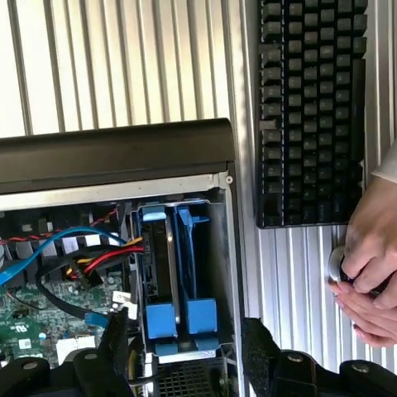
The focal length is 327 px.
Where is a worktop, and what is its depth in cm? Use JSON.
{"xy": [59, 58], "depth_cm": 37.1}
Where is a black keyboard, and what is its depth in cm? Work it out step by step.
Pixel: (312, 108)
Edge pixels: (259, 112), (363, 114)
Size in pixels = √((363 − 259)² + (114 − 112)²) = 104 px
Physical size ≈ 11.7 cm
Distance = focal length × physical size / size in pixels = 327 × 11.7 / 104 = 36.8 cm
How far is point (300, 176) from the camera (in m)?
0.369
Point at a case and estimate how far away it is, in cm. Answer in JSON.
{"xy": [59, 157], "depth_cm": 21.5}
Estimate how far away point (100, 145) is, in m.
0.216
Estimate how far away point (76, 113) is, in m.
0.379
